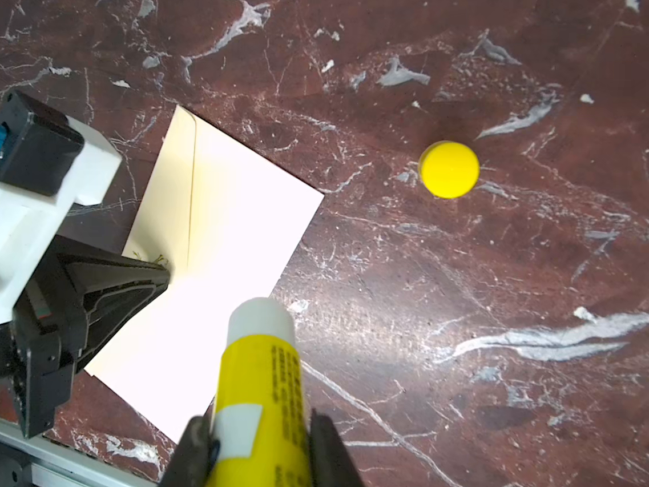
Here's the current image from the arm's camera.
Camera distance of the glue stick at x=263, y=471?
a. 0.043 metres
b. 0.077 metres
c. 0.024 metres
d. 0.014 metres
b. 0.077 metres
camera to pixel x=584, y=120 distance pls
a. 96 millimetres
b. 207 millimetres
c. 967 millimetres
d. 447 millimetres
b. 207 millimetres
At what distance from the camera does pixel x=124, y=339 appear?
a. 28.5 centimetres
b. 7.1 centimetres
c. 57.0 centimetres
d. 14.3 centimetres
a. 28.5 centimetres
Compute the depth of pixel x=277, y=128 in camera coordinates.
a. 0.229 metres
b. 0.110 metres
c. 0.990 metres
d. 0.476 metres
a. 0.229 metres
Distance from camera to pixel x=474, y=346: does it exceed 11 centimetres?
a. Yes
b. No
a. Yes
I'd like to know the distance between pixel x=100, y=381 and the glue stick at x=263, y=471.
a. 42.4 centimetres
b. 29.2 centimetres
b. 29.2 centimetres
